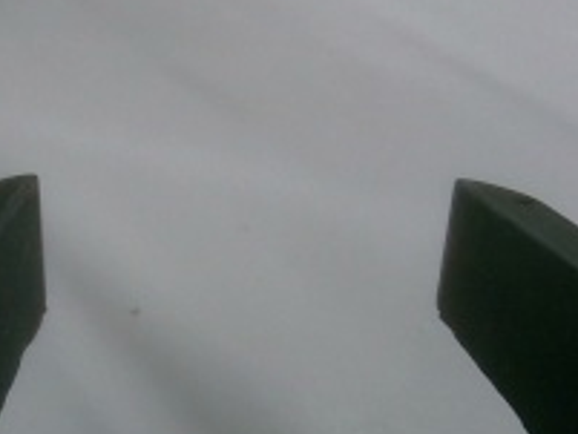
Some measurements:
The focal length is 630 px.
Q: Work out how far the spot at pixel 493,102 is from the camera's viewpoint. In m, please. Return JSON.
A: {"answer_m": 0.320}
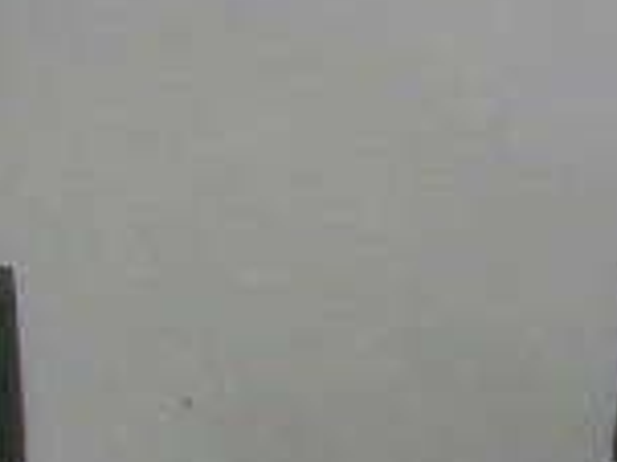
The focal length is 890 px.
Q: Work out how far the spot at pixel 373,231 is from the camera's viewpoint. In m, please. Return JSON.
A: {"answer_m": 0.263}
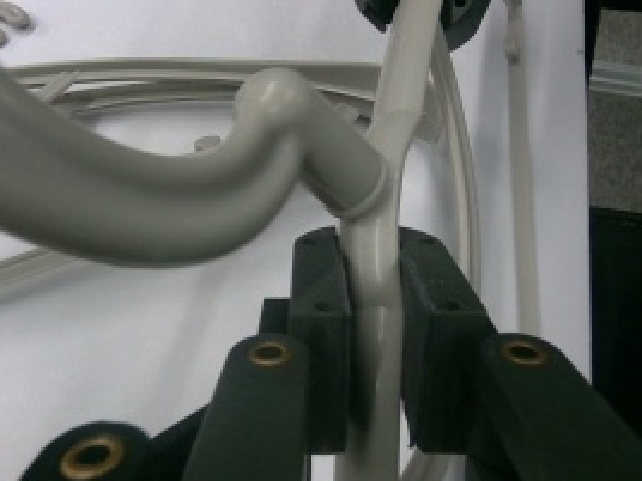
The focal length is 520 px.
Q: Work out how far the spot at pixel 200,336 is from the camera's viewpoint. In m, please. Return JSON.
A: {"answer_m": 0.199}
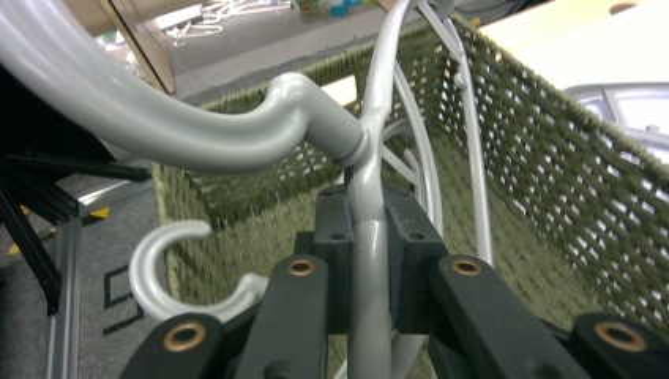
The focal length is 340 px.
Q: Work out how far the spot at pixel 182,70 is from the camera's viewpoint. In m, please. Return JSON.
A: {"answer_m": 1.671}
